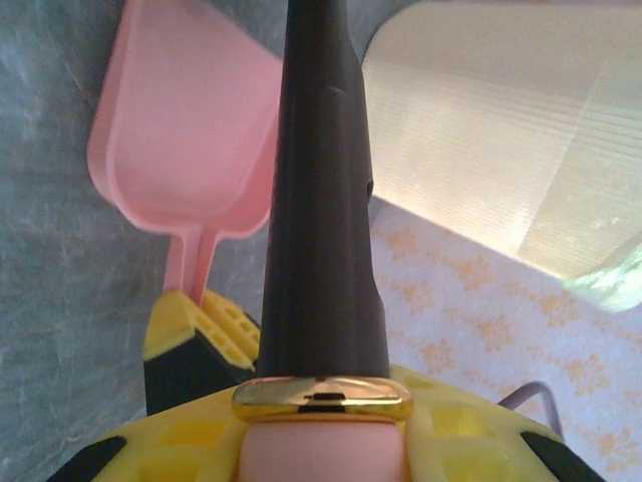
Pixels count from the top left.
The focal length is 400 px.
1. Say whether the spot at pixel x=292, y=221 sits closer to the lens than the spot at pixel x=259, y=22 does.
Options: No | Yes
Yes
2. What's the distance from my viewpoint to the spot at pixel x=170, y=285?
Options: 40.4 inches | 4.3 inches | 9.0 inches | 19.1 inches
9.0 inches
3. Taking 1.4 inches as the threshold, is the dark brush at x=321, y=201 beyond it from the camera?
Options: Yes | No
Yes
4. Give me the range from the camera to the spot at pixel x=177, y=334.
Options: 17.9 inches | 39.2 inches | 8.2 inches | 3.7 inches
8.2 inches
